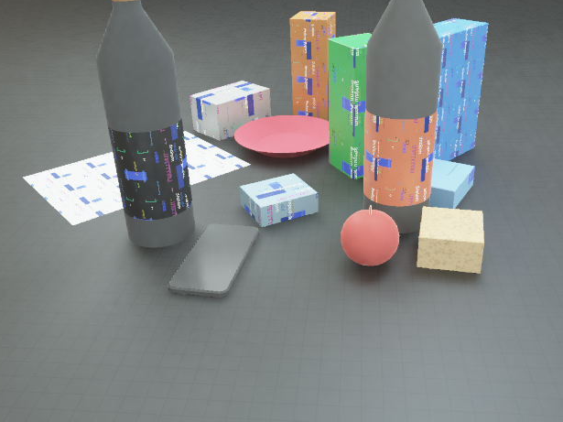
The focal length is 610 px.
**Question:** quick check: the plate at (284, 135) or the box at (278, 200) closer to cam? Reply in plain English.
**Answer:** For the plate at (284, 135) versus the box at (278, 200), closer to the camera is the box.

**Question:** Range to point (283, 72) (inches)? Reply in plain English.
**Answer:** Measured from the camera, point (283, 72) is 58.1 in away.

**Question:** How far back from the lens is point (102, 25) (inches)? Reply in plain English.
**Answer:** The camera sees point (102, 25) at a depth of 81.6 in.

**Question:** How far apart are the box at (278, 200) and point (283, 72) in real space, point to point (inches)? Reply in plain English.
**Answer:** The distance from the box at (278, 200) to point (283, 72) is 28.8 in.

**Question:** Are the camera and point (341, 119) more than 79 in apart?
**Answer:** Nope.

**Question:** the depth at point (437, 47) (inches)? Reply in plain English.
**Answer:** Point (437, 47) appears at a camera distance of 27.1 in.

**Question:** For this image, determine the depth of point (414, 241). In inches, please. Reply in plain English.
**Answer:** The camera is separated from point (414, 241) by 30.2 in.

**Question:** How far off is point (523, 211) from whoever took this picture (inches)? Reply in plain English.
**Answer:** The picture puts point (523, 211) at a depth of 32.3 in.

